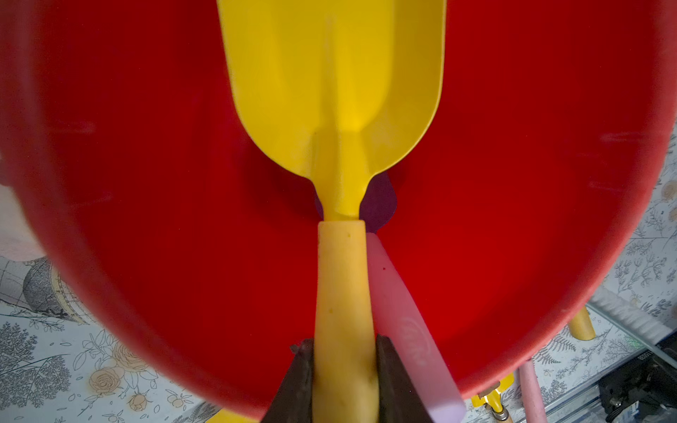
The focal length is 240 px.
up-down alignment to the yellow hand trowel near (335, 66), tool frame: Up: 9 centimeters.
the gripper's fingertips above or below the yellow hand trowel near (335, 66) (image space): Below.
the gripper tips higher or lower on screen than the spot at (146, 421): Higher.
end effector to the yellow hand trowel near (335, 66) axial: 4 centimeters.
